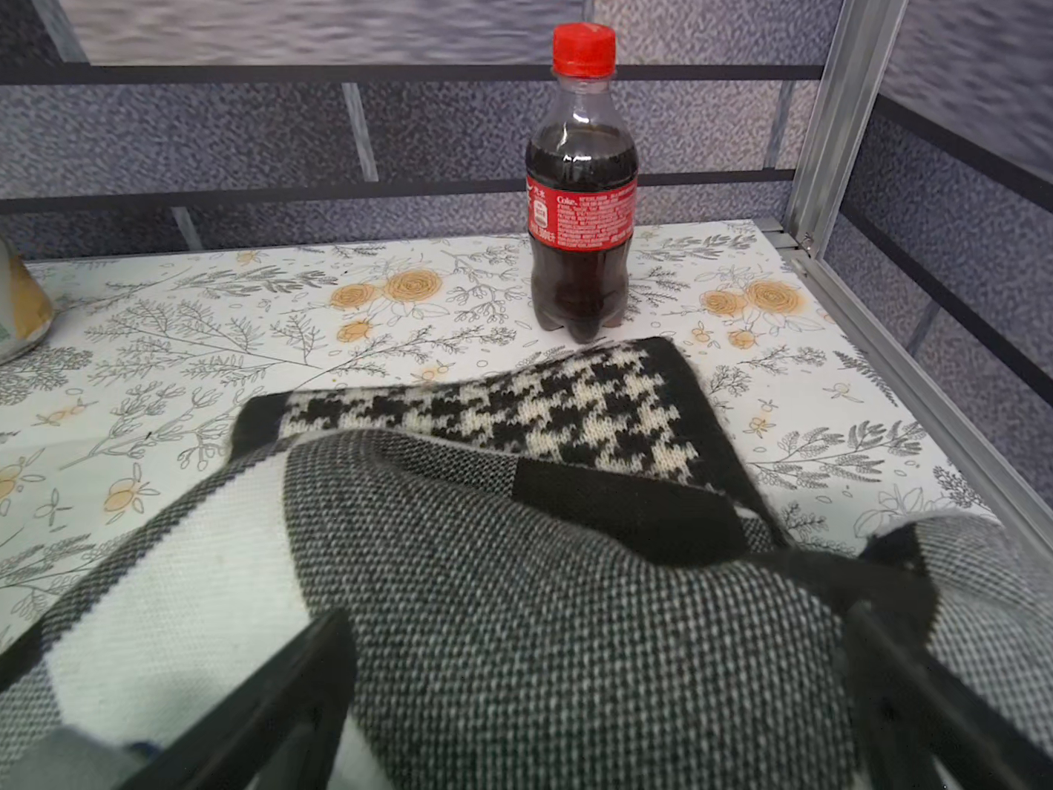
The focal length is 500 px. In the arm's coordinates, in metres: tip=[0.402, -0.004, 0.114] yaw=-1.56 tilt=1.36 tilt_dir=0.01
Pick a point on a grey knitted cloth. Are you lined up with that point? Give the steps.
Grey knitted cloth: at (566, 594)
Where the gripper would land, going straight down: (594, 645)
Error right in the image ≈ -0.007 m
Error up in the image ≈ 0.011 m
Image right, in the arm's axes = (cos(yaw), sin(yaw)) = (cos(-1.56), sin(-1.56)) = (0.011, -1.000)
Image up, in the arm's axes = (-sin(yaw), cos(yaw)) = (1.000, 0.011)
Move = error right × image right + error up × image up = -0.007 × (0.011, -1.000) + 0.011 × (1.000, 0.011) = (0.011, 0.007) m
Goal = tip + move = (0.402, -0.004) + (0.011, 0.007) = (0.413, 0.003) m
Distance to move = √(0.011² + 0.007²) = 0.013 m
Lined up (within 0.02 m)? 0.013 < 0.02, so yes
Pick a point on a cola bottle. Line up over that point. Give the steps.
Cola bottle: at (582, 183)
Where the gripper would land, going straight down: (594, 645)
Error right in the image ≈ -0.008 m
Error up in the image ≈ 0.214 m
Image right, in the arm's axes = (cos(yaw), sin(yaw)) = (cos(-1.56), sin(-1.56)) = (0.011, -1.000)
Image up, in the arm's axes = (-sin(yaw), cos(yaw)) = (1.000, 0.011)
Move = error right × image right + error up × image up = -0.008 × (0.011, -1.000) + 0.214 × (1.000, 0.011) = (0.214, 0.010) m
Goal = tip + move = (0.402, -0.004) + (0.214, 0.010) = (0.616, 0.006) m
Distance to move = √(0.214² + 0.010²) = 0.214 m
Lined up before the move (within 0.02 m)? 0.214 ≥ 0.02, so no
